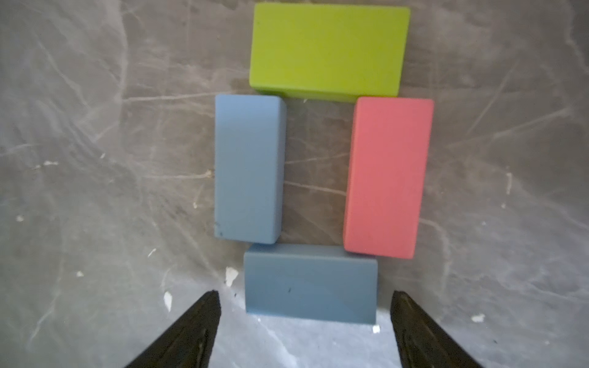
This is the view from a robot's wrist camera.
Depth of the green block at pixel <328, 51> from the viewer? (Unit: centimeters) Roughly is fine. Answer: 8 cm
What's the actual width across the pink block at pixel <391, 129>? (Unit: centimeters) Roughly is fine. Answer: 3 cm
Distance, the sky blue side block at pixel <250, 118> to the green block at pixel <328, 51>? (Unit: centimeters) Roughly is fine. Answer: 4 cm
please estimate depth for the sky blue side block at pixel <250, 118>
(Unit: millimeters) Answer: 86 mm
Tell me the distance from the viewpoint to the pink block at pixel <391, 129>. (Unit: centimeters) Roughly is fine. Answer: 8 cm
